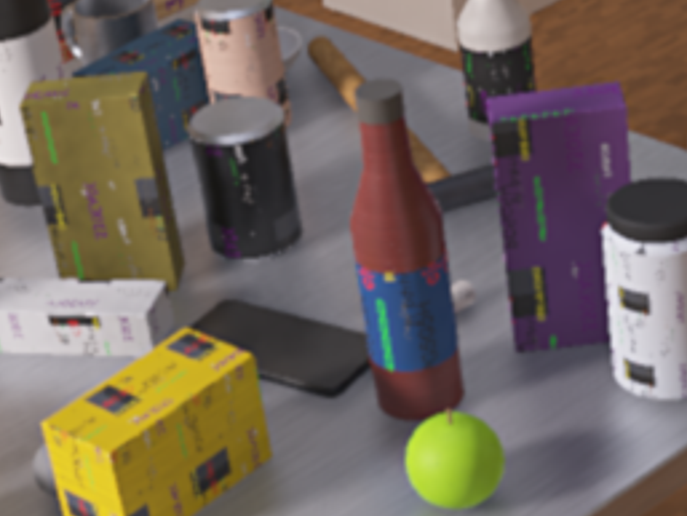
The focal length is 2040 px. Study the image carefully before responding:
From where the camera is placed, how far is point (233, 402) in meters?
1.301

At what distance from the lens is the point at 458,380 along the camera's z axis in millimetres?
1363

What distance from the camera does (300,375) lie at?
1410 mm

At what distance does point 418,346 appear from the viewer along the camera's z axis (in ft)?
4.361
